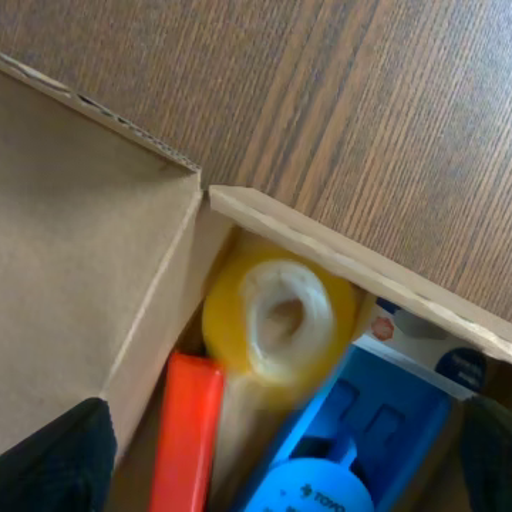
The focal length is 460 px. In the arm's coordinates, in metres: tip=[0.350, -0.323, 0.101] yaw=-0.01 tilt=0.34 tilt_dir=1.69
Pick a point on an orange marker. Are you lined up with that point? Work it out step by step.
Orange marker: at (185, 434)
Where the gripper would land: (299, 312)
Offset right in the picture ~ -0.043 m
Offset up in the picture ~ -0.043 m
Picture right, in the arm's axes = (cos(yaw), sin(yaw)) = (cos(-0.01), sin(-0.01)) = (1.000, -0.010)
Picture up, in the arm's axes = (-sin(yaw), cos(yaw)) = (0.010, 1.000)
Move = offset right * picture right + offset up * picture up = -0.043 * (1.000, -0.010) + (-0.043) * (0.010, 1.000) = (-0.043, -0.043) m
Goal = tip + move = (0.350, -0.323) + (-0.043, -0.043) = (0.307, -0.366) m
Length of the move = sqrt((-0.043)**2 + (-0.043)**2) = 0.061 m
Lined up (within 0.02 m)? 0.061 >= 0.02, so no
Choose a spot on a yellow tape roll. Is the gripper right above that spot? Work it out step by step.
Yellow tape roll: at (278, 316)
Where the gripper would land: (299, 312)
Offset right in the picture ~ -0.009 m
Offset up in the picture ~ -0.003 m
Picture right, in the arm's axes = (cos(yaw), sin(yaw)) = (cos(-0.01), sin(-0.01)) = (1.000, -0.010)
Picture up, in the arm's axes = (-sin(yaw), cos(yaw)) = (0.010, 1.000)
Move = offset right * picture right + offset up * picture up = -0.009 * (1.000, -0.010) + (-0.003) * (0.010, 1.000) = (-0.009, -0.003) m
Goal = tip + move = (0.350, -0.323) + (-0.009, -0.003) = (0.341, -0.326) m
Length of the move = sqrt((-0.009)**2 + (-0.003)**2) = 0.009 m
Lined up (within 0.02 m)? 0.009 < 0.02, so yes
